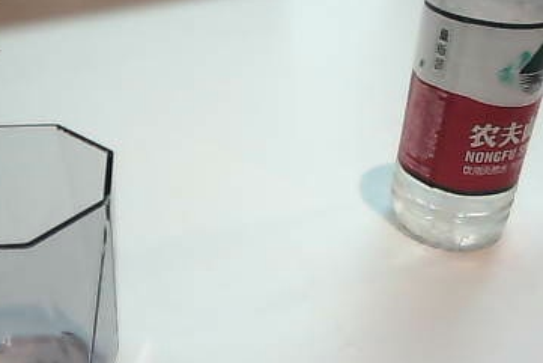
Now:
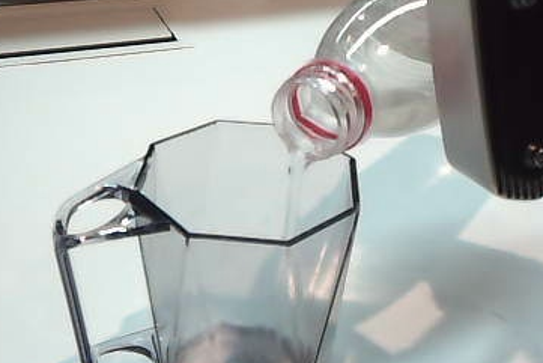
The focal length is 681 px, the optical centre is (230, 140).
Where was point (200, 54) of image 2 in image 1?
[6, 59]
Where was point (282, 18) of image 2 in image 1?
[95, 16]
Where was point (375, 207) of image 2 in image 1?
[179, 195]
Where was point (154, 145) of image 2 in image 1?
out of view
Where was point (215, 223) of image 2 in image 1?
out of view
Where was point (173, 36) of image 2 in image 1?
out of view
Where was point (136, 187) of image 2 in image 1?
out of view
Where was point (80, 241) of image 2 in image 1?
out of view
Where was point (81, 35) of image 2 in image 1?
out of view
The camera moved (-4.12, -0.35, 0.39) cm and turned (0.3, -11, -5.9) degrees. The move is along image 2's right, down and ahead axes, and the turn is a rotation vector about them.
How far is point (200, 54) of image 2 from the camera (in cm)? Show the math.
Match in image 1: (6, 59)
Lens distortion: small
Corrected for the turn = (6, 59) rotated by (-0.3, 11, 5.9) degrees = (153, 51)
Parallax in x = 153 − 200 = -47 px
Pixels from centre = 153 − 230 = -77 px
Depth = (focal length × move right − pixels from centre × move ahead) / parallax = (681 × (-4.12) − (-77) × 0.39) / (-47) = (-2805.72 − (-30.03)) / (-47) = -2775.69 / (-47) = 59.1 cm
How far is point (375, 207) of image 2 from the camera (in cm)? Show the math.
Match in image 1: (179, 195)
Lens distortion: small
Corrected for the turn = (179, 195) rotated by (-0.3, 11, 5.9) degrees = (304, 200)
Parallax in x = 304 − 375 = -71 px
Pixels from centre = 304 − 230 = 74 px
Depth = (focal length × move right − pixels from centre × move ahead) / parallax = (681 × (-4.12) − 74 × 0.39) / (-71) = (-2805.72 − 28.86) / (-71) = -2834.58 / (-71) = 39.9 cm
